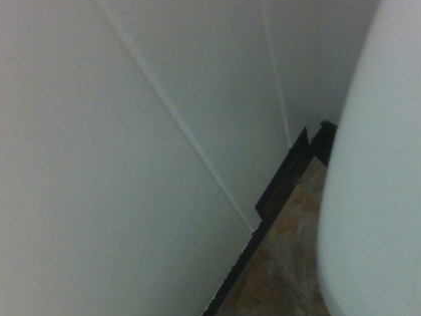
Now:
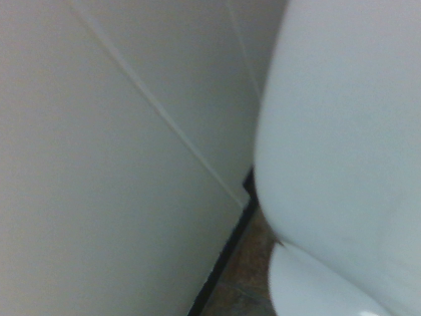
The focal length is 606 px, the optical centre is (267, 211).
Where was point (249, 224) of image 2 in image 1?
[257, 250]
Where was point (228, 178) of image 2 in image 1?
[241, 201]
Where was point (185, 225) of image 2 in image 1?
[192, 250]
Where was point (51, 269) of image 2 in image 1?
[36, 298]
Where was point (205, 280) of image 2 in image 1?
[206, 307]
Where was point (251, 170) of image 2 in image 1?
[266, 193]
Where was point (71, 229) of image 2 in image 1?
[64, 254]
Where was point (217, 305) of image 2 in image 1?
out of view
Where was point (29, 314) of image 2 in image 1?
out of view
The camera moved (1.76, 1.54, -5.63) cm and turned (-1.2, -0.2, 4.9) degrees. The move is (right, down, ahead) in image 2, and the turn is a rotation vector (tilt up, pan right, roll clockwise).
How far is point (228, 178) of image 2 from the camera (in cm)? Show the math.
Match in image 1: (241, 201)
Lens distortion: small
With the camera's turn undone = (241, 201) rotated by (1.2, 0.2, -4.9) degrees = (242, 190)
Shift in x = 242 - 228 = 14 px
Pixels from centre = 242 - 267 = -25 px
Depth = (focal length · move right - pixels from centre · move ahead) / shift = (606 · 1.76 - (-25) · (-5.63)) / 14 = (1066.56 - 140.75) / 14 = 925.81 / 14 = 66.1 cm
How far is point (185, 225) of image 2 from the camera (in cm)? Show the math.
Match in image 1: (192, 250)
Lens distortion: small
With the camera's turn undone = (192, 250) rotated by (1.2, 0.2, -4.9) degrees = (197, 243)
Shift in y = 243 - 225 = 18 px
Pixels from centre = 243 - 211 = 32 px
Depth = (focal length · move down - pixels from centre · move ahead) / shift = (606 · 1.54 - 32 · (-5.63)) / 18 = (933.24 - (-180.16)) / 18 = 1113.4 / 18 = 61.9 cm
